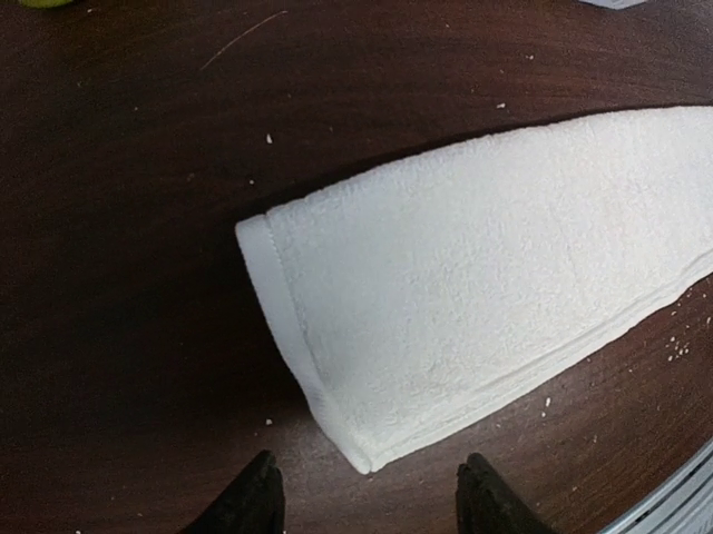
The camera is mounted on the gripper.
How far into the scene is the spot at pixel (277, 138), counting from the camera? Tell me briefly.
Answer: Around 0.158 m.
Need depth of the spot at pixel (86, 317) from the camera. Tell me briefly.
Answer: 0.141 m, roughly.
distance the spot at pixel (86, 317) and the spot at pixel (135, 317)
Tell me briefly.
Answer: ~0.028 m
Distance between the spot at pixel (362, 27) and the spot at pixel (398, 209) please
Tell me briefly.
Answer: Approximately 0.102 m.
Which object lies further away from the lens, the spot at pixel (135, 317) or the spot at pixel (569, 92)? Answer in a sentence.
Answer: The spot at pixel (569, 92), it's more distant.
